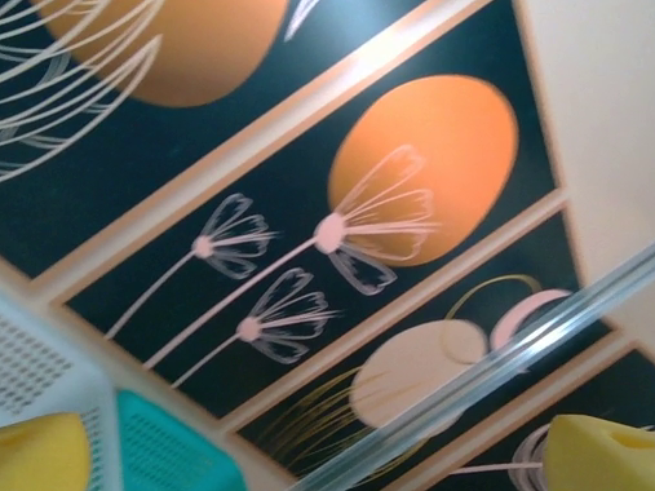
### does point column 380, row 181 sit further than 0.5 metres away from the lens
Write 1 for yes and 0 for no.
1

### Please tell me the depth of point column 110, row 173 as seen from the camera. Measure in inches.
Close to 20.0 inches.

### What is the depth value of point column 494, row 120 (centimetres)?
I'd say 65.2 centimetres.

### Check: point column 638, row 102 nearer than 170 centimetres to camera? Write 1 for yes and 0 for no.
1

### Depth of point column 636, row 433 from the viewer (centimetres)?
Estimated at 8.3 centimetres.

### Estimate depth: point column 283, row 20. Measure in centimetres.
Somewhere near 49.4 centimetres.

